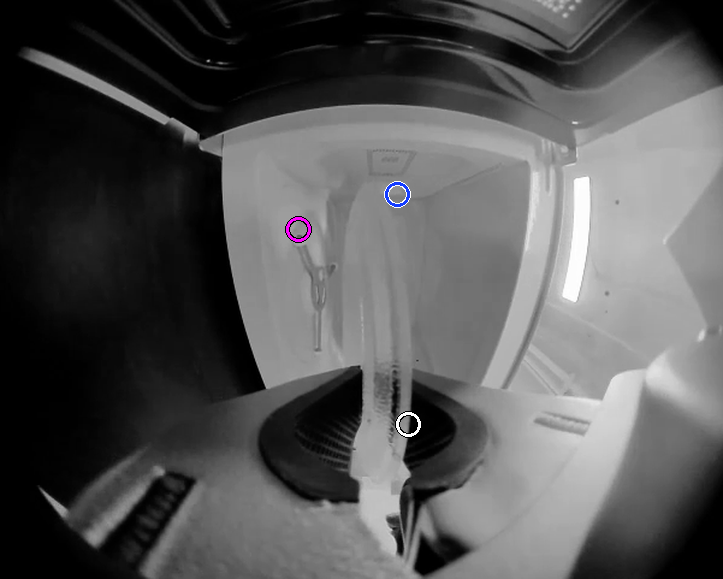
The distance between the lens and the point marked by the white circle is 7.9 centimetres.
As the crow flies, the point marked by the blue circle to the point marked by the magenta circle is 19.6 centimetres.
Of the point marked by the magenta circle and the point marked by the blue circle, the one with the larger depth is the point marked by the blue circle.
